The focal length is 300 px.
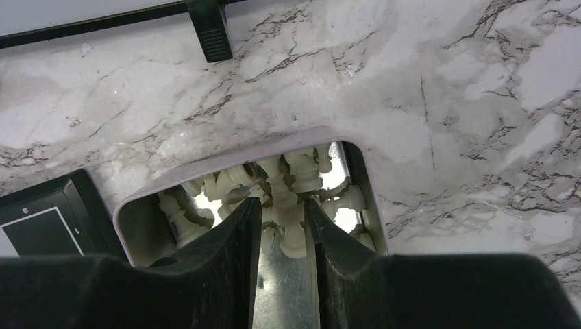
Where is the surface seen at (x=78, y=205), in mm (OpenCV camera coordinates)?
(-117, 21, 161)

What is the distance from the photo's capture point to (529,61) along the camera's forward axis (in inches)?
6.65

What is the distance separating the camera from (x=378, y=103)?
171 millimetres

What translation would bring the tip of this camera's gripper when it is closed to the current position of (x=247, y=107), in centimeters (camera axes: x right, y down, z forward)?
(-2.0, -5.2, 1.9)

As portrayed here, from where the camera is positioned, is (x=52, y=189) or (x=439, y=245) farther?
(x=439, y=245)

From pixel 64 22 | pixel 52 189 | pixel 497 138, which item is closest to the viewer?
pixel 64 22

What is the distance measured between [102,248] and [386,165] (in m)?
0.172

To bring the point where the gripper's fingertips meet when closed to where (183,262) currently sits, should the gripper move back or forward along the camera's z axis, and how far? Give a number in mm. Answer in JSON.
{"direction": "back", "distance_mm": 78}

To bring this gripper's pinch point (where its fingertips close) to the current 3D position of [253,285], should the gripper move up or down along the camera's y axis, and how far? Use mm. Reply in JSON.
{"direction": "down", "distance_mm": 29}

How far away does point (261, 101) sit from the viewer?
16.8 cm

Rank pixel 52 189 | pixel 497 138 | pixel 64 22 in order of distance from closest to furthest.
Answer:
pixel 64 22, pixel 52 189, pixel 497 138

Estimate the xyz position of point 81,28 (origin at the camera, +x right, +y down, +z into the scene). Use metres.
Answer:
(-0.095, -0.062, 0.133)

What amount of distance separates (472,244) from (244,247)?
6.47 inches

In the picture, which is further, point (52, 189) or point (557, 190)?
point (557, 190)

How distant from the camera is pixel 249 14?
0.157m

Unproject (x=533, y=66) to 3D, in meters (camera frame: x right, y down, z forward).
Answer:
(0.139, -0.058, 0.170)

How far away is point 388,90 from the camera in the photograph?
169mm

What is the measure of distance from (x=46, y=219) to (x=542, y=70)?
292 mm

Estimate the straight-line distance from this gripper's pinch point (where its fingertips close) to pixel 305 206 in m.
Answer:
0.015

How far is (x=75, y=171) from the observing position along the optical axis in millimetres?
165

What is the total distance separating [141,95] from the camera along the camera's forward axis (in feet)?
0.539

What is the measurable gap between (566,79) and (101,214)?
0.926 ft

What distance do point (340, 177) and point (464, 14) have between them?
0.368ft

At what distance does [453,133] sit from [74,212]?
0.725 feet

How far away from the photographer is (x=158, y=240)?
16.6 cm

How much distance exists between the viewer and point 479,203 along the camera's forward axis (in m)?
0.187

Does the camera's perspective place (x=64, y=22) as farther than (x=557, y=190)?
No
